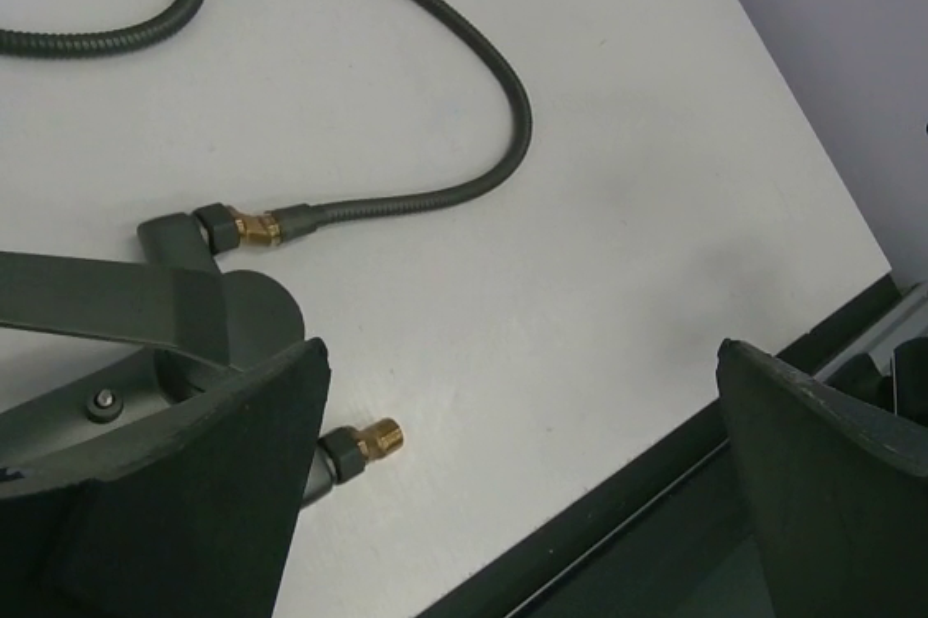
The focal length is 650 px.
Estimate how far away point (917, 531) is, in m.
0.073
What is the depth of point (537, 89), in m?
0.553
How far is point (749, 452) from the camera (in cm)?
12.9
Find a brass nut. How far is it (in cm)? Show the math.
Position in the image: (379, 441)
Edge pixels: (359, 446), (401, 432)
Size in the image = √((401 - 359)² + (446 - 432)²) = 44 px
Physical size ≈ 2.6 cm
Depth = focal length · physical size / size in the image = 650 · 2.6 / 44 = 38.4 cm
